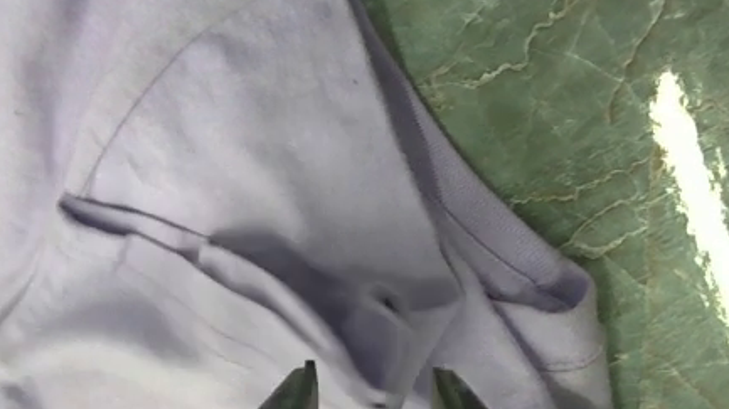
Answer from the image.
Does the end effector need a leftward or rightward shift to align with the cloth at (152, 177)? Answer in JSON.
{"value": "left"}
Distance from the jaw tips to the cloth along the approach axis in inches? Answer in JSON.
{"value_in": 3.8}
